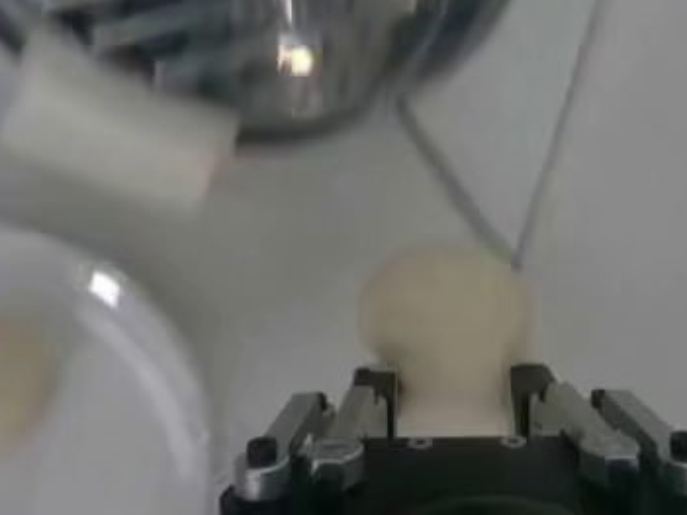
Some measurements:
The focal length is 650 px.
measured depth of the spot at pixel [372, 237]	20.3 in.
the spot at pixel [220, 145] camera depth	12.0 in.
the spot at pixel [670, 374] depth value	21.4 in.
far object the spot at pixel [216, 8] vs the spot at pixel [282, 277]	The spot at pixel [282, 277].
